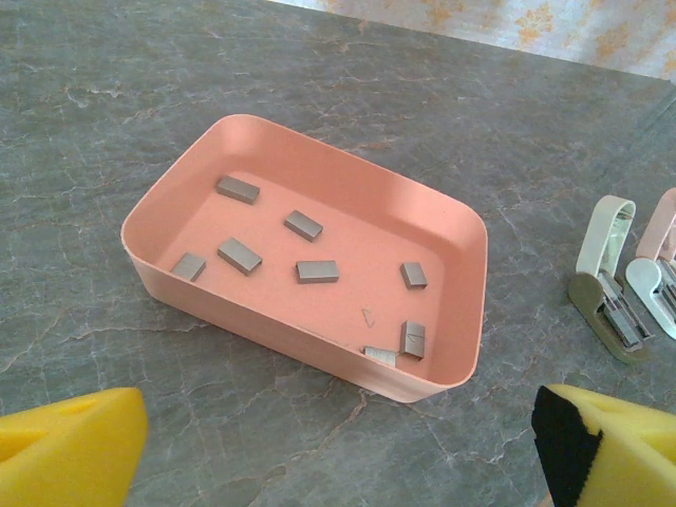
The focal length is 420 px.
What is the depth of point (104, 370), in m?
0.19
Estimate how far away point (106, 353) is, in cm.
19.8
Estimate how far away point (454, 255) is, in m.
0.28
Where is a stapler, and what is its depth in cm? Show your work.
Pixel: (595, 290)
Edges: (596, 205), (614, 355)
Apparent size = √((614 − 596)² + (355 − 205)²) = 151 px
Physical size ≈ 10.2 cm
Depth = focal length × physical size / apparent size = 420 × 10.2 / 151 = 28.4 cm
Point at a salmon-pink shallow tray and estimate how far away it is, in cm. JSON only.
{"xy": [383, 221], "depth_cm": 29.0}
